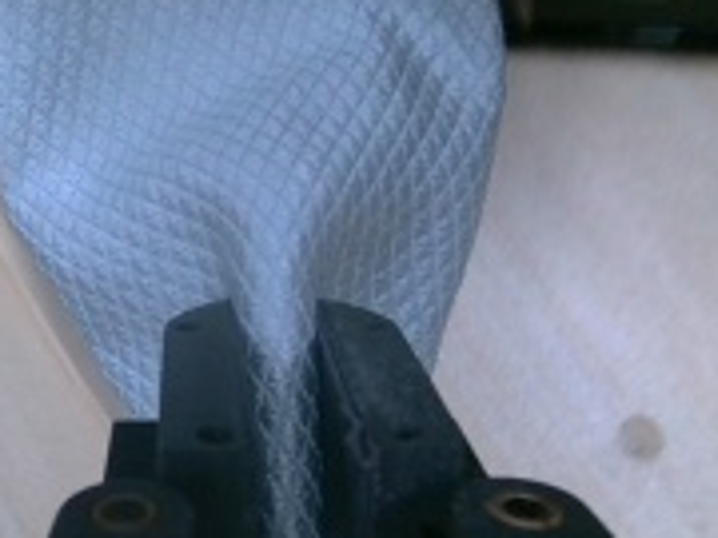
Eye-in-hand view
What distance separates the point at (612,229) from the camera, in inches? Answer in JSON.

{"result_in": 5.7}

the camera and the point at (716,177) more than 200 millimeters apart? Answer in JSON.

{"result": false}

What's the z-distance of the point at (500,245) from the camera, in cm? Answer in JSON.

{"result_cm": 14.5}

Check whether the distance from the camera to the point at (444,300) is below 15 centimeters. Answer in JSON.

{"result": true}

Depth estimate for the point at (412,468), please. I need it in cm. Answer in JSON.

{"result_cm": 7.3}

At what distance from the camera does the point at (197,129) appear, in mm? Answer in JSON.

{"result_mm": 100}

